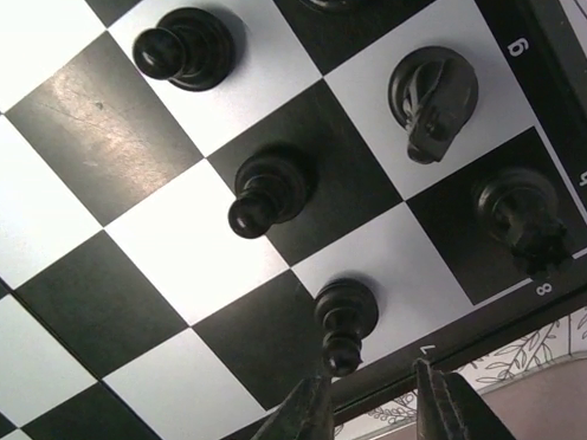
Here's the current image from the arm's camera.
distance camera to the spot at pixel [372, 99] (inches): 4.1
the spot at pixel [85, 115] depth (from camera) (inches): 4.6
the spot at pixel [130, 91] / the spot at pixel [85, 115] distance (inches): 0.5
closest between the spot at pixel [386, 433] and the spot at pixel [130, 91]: spot at pixel [130, 91]
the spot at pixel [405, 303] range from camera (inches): 4.7
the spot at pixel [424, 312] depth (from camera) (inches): 4.7
